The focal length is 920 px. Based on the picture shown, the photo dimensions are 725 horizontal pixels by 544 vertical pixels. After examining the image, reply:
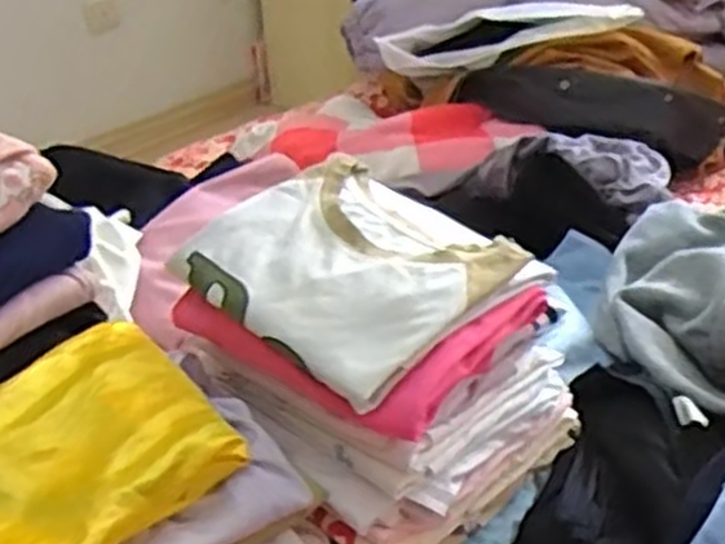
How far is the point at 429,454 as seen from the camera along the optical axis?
618 mm

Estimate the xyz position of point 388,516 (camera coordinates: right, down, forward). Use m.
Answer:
(0.019, 0.168, 0.623)

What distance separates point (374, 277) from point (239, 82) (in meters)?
2.30

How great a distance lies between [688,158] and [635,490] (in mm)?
699

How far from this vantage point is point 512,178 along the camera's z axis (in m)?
1.17

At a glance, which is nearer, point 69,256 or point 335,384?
point 335,384

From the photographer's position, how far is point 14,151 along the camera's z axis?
73.1 centimetres

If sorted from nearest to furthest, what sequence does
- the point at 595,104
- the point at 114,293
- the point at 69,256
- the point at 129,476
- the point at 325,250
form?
1. the point at 129,476
2. the point at 325,250
3. the point at 69,256
4. the point at 114,293
5. the point at 595,104

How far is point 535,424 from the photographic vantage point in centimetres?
69.9

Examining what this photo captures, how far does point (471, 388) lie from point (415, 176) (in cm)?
64.2

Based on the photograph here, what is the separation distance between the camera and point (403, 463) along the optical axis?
60.9 cm

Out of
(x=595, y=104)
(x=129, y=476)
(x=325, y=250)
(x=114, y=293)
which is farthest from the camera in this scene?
(x=595, y=104)

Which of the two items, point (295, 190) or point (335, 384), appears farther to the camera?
point (295, 190)

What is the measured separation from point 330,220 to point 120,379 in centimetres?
18.5

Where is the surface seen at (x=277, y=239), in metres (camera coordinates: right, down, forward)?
(-0.060, -0.022, 0.678)

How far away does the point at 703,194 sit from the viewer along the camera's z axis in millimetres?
1347

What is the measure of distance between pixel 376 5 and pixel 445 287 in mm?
881

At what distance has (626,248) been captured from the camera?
98.0 centimetres

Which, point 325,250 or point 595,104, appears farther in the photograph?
point 595,104

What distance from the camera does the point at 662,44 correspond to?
1299 mm

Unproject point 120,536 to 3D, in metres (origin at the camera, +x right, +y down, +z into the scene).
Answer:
(-0.143, 0.159, 0.552)

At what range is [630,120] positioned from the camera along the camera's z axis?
127.5 cm

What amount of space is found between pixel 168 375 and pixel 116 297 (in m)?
0.36
